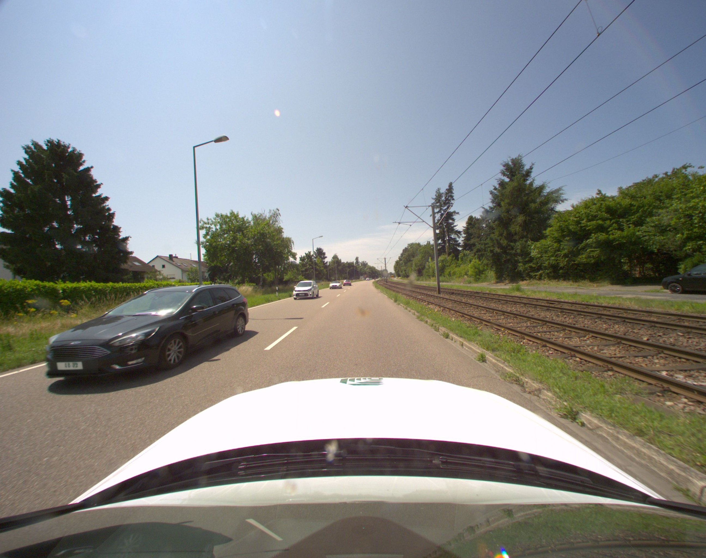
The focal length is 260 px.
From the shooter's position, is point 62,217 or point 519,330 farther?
point 62,217

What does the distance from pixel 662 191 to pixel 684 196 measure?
15.0ft

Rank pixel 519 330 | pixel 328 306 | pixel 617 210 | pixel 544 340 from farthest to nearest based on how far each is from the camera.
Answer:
pixel 617 210, pixel 328 306, pixel 519 330, pixel 544 340

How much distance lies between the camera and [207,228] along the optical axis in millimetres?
32786

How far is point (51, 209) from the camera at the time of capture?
21.6 m

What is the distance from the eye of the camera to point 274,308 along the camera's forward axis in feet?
47.6

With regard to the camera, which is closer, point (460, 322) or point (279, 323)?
point (460, 322)

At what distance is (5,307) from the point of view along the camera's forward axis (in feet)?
42.7

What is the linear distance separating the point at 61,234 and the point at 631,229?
4181 cm

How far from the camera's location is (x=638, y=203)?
689 inches

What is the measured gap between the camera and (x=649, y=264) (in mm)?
20746

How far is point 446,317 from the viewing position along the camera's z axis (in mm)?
8875

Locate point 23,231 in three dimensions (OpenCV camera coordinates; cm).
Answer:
(-2757, -377, 2179)

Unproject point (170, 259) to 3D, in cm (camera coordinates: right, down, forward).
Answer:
(-4804, -457, 6752)

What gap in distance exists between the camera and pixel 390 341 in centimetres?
623

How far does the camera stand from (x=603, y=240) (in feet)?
59.7

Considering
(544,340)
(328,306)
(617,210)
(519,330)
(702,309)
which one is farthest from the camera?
(617,210)

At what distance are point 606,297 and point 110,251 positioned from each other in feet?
119

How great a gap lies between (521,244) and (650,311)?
2154 centimetres

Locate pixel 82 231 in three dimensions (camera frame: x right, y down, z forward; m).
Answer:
(-25.63, -4.24, 24.58)

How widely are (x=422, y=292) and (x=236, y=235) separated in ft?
73.9

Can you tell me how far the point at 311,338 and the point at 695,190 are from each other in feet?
75.6

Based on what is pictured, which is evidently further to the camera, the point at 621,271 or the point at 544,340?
the point at 621,271
